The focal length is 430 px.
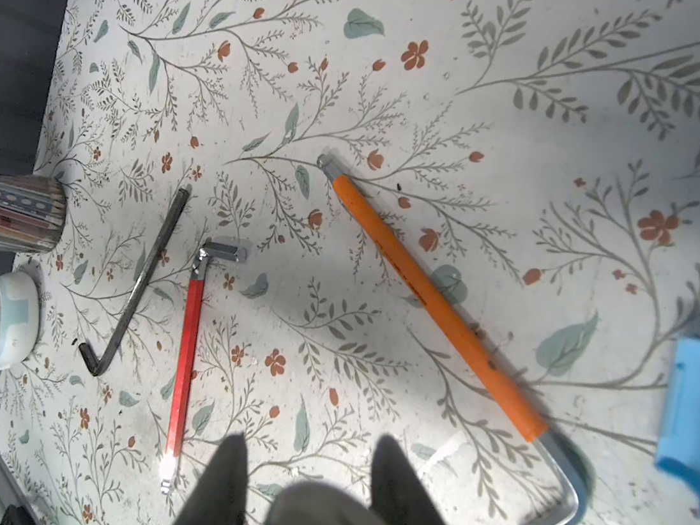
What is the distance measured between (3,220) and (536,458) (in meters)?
0.500

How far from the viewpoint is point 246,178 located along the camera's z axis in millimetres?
311

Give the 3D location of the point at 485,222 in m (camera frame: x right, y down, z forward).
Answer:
(0.067, -0.020, 0.223)

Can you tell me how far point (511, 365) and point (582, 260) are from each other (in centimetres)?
5.5

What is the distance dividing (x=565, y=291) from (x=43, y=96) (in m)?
0.652

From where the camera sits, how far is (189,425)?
33.4 cm

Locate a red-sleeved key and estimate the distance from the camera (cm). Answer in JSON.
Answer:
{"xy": [186, 359], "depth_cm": 32.7}

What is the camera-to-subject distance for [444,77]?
0.770 feet

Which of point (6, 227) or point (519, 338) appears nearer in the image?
point (519, 338)

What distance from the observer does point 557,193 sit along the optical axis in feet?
0.678

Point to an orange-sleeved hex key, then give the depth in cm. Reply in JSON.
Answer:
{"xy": [442, 306], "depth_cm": 22.5}

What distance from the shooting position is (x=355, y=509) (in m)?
0.089

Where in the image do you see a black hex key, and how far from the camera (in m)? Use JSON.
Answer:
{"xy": [137, 285], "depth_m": 0.368}

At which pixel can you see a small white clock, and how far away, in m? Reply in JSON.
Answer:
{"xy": [6, 319], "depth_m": 0.453}

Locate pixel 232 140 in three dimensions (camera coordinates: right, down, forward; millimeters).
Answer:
(-93, -90, 321)

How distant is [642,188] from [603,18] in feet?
0.245

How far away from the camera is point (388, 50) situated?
0.252m

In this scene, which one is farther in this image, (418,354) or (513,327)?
(418,354)

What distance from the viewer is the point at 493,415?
0.725 ft

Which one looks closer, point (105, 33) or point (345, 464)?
point (345, 464)

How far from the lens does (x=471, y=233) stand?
0.744 feet
